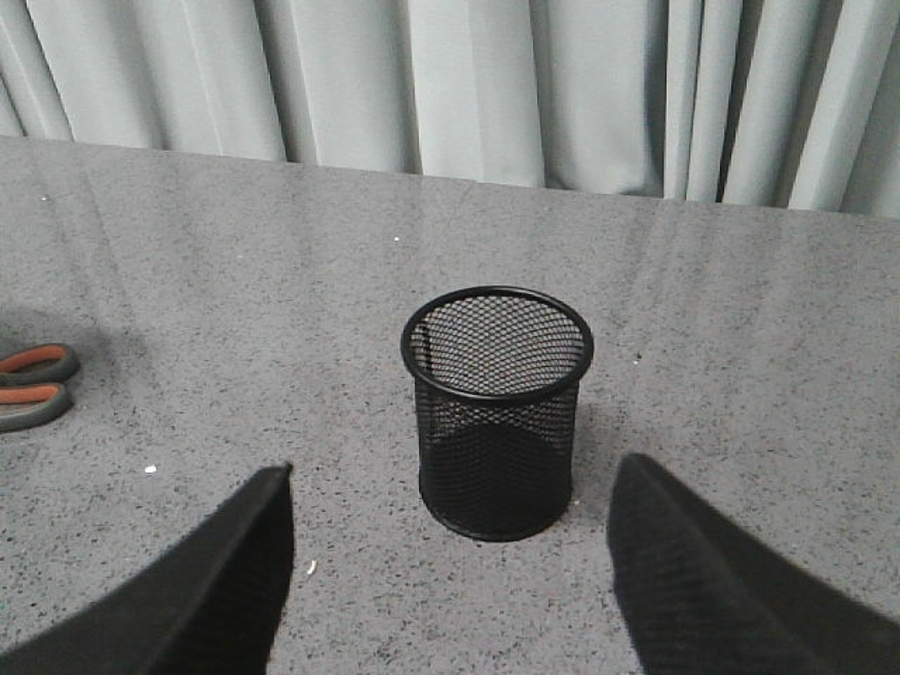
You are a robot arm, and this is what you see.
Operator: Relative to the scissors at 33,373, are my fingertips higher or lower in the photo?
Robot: The fingertips are lower in the photo.
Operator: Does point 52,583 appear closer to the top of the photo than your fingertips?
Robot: No.
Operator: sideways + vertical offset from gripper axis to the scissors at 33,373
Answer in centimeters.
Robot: The in-plane displacement from the gripper axis to the scissors at 33,373 amounts to 26.7 centimeters to the left and 11.6 centimeters down.
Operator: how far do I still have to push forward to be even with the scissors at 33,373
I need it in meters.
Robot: 0.311 meters from the fingertips.
